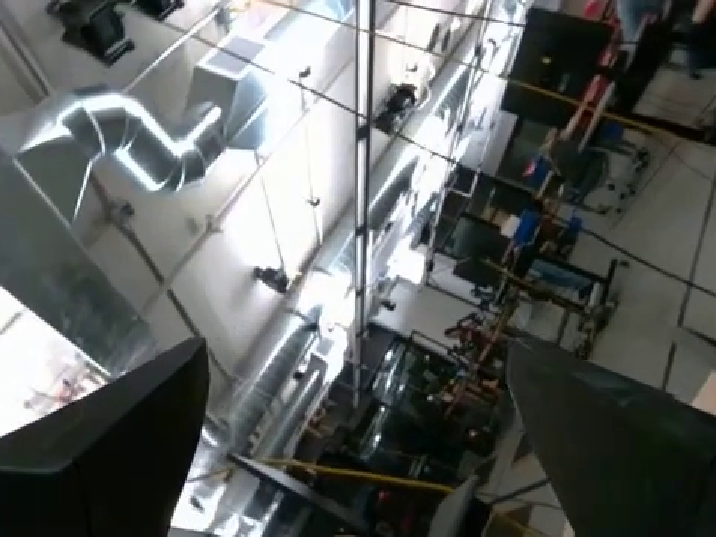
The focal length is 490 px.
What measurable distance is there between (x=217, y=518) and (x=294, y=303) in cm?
224.9

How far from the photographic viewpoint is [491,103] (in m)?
5.513

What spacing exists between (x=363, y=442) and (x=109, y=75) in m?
4.318

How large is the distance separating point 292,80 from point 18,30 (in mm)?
1626

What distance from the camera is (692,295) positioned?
123.76 inches

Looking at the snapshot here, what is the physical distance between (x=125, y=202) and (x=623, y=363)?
11.749ft

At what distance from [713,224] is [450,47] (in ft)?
9.067

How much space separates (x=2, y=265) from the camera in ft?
5.438

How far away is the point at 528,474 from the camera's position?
14.736ft

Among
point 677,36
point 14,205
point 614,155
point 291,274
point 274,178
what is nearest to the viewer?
point 14,205

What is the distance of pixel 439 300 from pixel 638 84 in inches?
121.25

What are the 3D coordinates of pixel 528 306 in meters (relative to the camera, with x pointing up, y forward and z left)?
(-0.408, 5.416, -1.832)

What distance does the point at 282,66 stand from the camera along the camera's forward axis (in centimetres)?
296.0

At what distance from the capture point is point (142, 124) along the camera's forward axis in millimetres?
2145

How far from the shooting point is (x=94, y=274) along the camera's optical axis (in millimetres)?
2074

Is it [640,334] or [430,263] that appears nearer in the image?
[640,334]

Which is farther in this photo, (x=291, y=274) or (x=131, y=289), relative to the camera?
(x=291, y=274)

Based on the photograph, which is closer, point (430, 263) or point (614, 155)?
point (430, 263)

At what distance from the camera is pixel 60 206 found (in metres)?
1.889

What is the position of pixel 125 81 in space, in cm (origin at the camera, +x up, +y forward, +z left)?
(93.7, 235.5, 116.7)

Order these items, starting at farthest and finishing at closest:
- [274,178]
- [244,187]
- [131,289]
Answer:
[274,178] > [244,187] > [131,289]

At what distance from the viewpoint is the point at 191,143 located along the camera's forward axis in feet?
8.227

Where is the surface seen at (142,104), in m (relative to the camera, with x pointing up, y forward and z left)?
(0.750, 2.154, 0.988)
